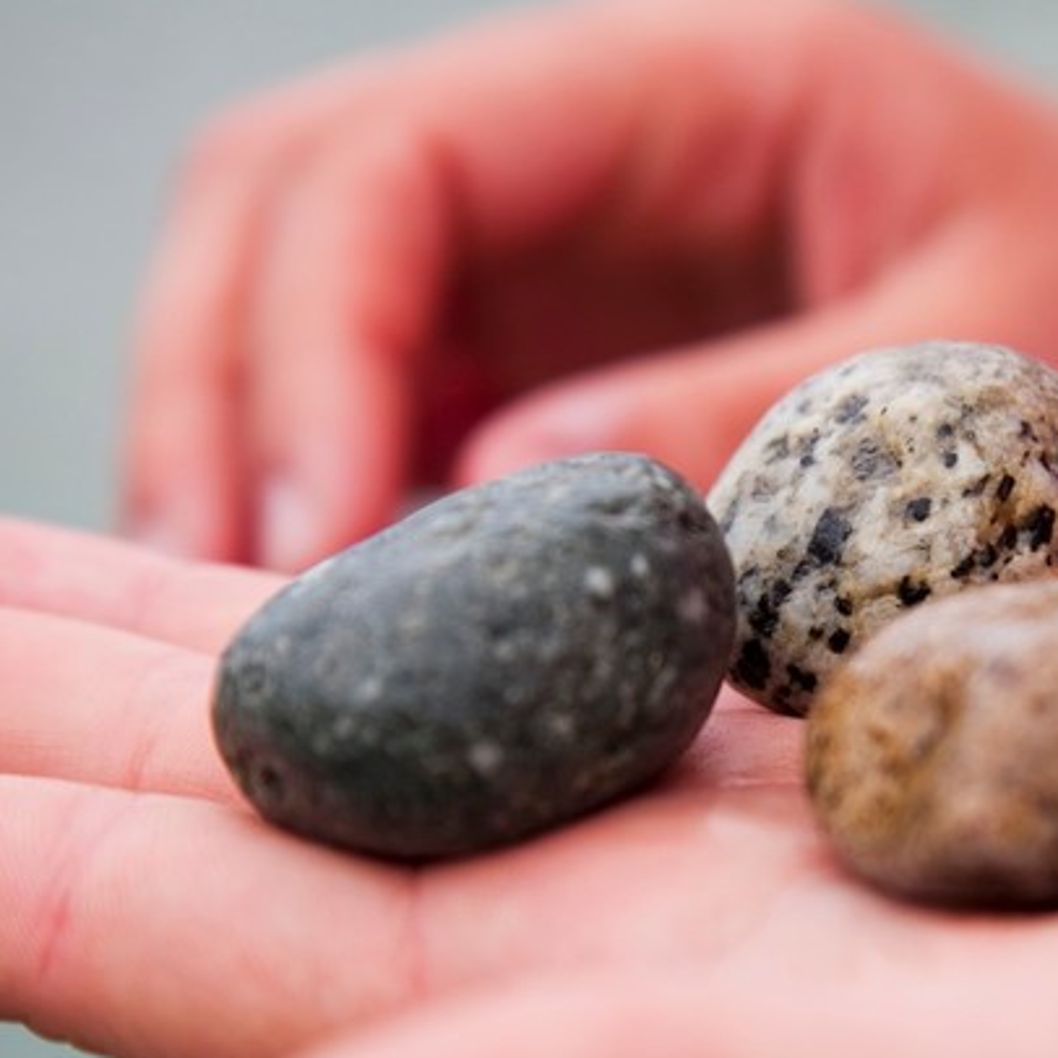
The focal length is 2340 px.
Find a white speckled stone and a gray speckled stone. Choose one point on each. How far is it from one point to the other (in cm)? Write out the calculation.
White speckled stone: pixel (908, 501), depth ≈ 20.2 cm
Gray speckled stone: pixel (486, 660), depth ≈ 18.1 cm
Difference across the image ≈ 3.7 cm
Depth difference = 20.2 - 18.1 = 2.1 cm
Straight-line distance = √(difference across the image² + depth difference²) = √(3.7² + 2.1²) = 4.3 cm
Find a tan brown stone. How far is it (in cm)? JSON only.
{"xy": [1056, 738], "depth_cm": 16.8}
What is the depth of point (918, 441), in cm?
20.3
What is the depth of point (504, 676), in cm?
18.0
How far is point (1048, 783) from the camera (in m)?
0.166
